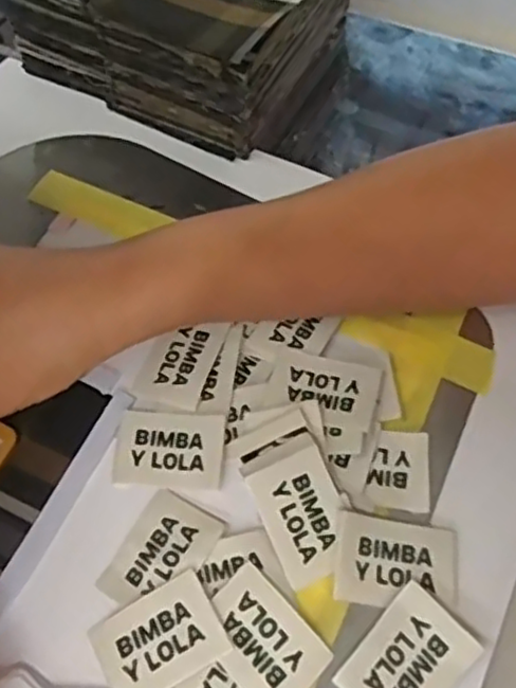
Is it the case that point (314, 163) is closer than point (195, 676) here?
No

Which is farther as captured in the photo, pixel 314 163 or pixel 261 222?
pixel 314 163

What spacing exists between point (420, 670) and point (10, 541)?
17.5 cm

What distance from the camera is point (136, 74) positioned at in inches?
15.12

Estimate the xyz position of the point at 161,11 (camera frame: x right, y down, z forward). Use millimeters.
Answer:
(-50, -172, 352)

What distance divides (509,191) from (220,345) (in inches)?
5.74

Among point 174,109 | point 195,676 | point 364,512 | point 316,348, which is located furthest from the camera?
point 174,109

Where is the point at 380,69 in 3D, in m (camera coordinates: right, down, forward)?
(0.079, -0.178, 0.451)

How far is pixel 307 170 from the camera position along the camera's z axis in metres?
0.407

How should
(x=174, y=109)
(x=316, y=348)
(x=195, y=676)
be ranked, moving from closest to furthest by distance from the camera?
(x=195, y=676), (x=316, y=348), (x=174, y=109)

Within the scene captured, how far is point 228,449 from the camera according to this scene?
32.0cm

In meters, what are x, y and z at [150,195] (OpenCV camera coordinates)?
(-0.062, -0.086, 0.399)

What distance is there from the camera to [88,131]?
425 millimetres

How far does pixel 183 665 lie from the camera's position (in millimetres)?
279

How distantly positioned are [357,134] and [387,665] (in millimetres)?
285

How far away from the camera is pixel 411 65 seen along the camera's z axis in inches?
17.65

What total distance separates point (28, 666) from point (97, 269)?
0.157 metres

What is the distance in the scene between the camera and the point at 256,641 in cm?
28.1

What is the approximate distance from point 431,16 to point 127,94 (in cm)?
23.9

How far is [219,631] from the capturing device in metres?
0.282

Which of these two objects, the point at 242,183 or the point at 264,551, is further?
the point at 242,183

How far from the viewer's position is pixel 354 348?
1.130 ft

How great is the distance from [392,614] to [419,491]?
0.169 ft
